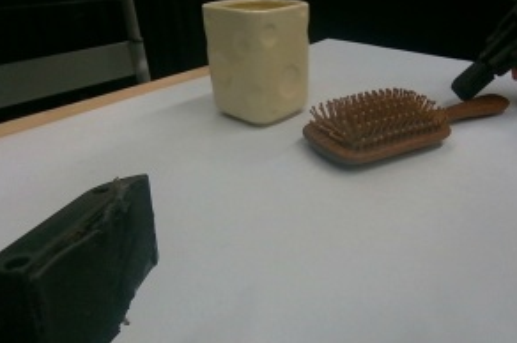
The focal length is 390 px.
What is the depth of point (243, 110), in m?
0.382
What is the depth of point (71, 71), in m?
1.597
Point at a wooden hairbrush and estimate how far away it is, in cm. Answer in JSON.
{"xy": [372, 126], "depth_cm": 33.2}
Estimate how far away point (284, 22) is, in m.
0.349
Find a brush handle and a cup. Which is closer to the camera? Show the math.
Brush handle: pixel (486, 105), depth ≈ 41.1 cm
Cup: pixel (254, 25), depth ≈ 33.3 cm
Compare the depths: 33.3 < 41.1
Closer: cup
